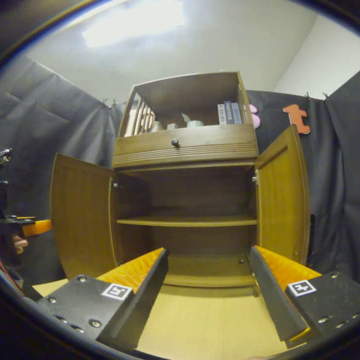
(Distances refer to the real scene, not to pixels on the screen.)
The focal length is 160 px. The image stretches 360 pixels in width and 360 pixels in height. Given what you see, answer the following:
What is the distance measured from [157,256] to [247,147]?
49.9 cm

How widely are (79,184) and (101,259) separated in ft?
0.981

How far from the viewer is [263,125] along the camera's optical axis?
0.950 meters

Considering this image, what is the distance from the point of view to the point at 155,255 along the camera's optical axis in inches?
5.43

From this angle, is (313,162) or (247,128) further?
(313,162)

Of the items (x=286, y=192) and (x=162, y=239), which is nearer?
(x=286, y=192)

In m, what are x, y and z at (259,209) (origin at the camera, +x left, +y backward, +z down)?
(-0.247, -0.451, 0.105)

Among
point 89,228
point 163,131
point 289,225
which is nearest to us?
point 289,225

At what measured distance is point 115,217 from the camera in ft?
1.934

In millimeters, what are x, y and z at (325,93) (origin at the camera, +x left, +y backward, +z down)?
(-1388, -862, -1040)

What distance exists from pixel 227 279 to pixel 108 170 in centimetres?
68.9

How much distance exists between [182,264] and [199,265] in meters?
0.085

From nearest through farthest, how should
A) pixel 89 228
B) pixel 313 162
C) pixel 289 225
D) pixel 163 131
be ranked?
1. pixel 289 225
2. pixel 89 228
3. pixel 163 131
4. pixel 313 162

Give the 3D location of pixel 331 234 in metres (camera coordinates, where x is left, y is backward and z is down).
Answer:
(-0.982, -0.648, 0.420)

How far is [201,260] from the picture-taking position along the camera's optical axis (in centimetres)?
74.6

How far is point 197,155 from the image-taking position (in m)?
0.547

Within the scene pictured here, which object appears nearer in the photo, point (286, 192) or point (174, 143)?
point (286, 192)

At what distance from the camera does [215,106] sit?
3.239 ft

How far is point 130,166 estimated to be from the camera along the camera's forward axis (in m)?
0.602

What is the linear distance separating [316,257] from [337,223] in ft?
1.003

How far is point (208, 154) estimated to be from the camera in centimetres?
53.9

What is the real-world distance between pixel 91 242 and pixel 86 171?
0.266 m

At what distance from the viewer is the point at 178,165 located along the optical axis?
57.0 centimetres
